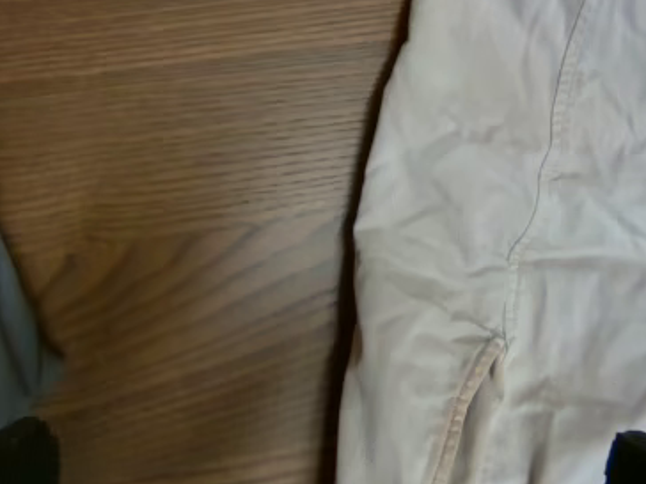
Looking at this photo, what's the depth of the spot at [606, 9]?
33.6 centimeters
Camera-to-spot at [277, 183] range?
31.2 centimeters
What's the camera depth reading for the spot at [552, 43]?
33.1 centimeters
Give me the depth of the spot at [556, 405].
31.4 centimeters
